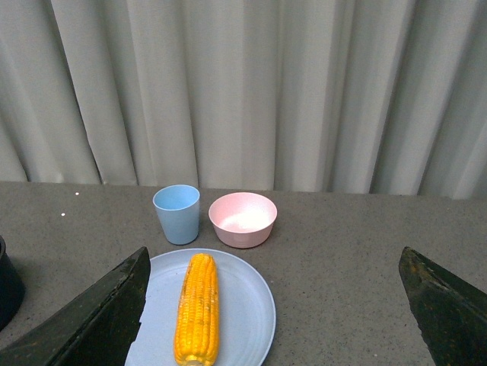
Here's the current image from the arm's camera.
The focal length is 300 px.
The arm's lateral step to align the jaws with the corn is 59 mm left.
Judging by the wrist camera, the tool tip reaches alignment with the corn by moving down.
